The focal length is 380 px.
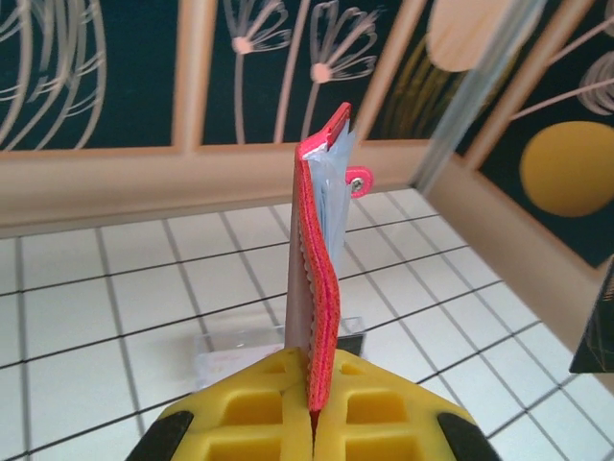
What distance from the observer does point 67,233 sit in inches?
21.94

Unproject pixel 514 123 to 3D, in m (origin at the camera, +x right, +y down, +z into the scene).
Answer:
(0.430, -0.224, 0.773)

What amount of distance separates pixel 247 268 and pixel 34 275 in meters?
0.289

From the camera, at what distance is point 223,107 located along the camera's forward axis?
0.589 meters

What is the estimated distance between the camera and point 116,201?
0.616m

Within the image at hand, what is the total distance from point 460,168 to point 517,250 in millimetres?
225

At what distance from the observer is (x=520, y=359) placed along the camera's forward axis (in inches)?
24.79

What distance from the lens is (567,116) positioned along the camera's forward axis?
2.263ft

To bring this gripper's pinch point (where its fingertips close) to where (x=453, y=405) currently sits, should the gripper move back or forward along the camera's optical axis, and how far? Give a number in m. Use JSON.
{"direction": "back", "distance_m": 0.026}

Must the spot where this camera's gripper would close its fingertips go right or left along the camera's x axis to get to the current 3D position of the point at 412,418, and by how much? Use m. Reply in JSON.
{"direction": "right", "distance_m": 0.017}

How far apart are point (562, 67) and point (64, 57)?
2.616ft

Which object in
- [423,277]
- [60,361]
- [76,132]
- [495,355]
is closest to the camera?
[60,361]

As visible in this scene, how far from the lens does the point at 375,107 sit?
743mm

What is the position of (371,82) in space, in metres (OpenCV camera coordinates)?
(0.122, -0.276, 0.694)

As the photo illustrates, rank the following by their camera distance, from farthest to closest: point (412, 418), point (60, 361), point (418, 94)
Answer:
point (418, 94), point (60, 361), point (412, 418)

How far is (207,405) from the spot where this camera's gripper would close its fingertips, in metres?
0.033

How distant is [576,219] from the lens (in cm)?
70.4

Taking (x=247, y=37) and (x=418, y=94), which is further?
(x=418, y=94)

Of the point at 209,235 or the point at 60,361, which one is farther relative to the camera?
the point at 209,235

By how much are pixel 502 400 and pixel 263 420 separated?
24.11 inches

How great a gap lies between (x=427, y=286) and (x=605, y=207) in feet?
1.110

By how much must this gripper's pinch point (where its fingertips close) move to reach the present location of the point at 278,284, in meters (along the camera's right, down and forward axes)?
(-0.043, 0.048, 0.508)

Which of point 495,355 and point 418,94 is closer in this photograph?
point 495,355

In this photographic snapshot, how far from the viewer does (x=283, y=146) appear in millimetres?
702

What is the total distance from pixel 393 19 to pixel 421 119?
26.3 centimetres

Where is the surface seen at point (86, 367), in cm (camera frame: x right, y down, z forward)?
(-25.2, 15.6, 43.5)

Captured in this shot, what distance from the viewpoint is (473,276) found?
75.4 centimetres
